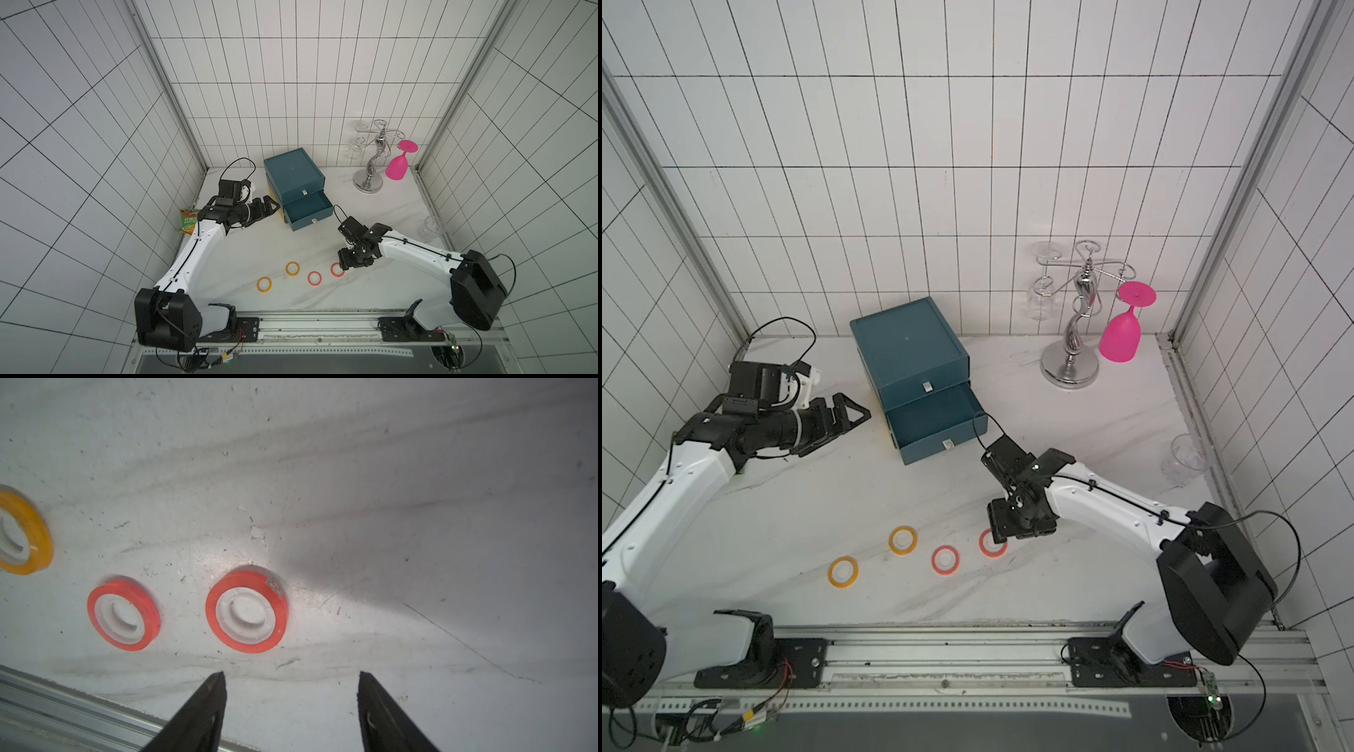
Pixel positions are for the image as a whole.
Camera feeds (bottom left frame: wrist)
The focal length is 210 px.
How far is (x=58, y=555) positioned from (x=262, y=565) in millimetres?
149

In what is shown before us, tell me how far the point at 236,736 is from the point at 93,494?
204mm

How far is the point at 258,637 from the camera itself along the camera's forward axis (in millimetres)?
144

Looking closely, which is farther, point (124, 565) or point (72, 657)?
point (72, 657)

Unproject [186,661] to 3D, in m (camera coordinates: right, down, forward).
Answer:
(-0.083, 0.070, 0.165)

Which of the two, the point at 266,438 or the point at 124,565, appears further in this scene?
the point at 124,565

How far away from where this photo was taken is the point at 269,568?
0.425ft

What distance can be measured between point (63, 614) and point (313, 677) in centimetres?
20.2

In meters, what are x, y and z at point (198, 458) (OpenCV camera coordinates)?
(-0.050, -0.054, 0.114)

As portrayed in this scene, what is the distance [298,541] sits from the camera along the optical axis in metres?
0.121

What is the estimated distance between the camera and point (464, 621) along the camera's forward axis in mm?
122

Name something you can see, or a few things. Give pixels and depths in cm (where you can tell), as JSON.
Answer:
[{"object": "orange roll", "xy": [24, 529]}, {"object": "desk", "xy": [421, 508], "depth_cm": 10.7}]

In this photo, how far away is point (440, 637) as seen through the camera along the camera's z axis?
127 millimetres

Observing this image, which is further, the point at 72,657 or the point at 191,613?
the point at 72,657

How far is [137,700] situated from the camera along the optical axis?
188mm

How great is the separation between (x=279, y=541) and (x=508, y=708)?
17.8cm

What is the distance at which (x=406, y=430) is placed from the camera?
0.097 m

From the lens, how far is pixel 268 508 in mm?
118
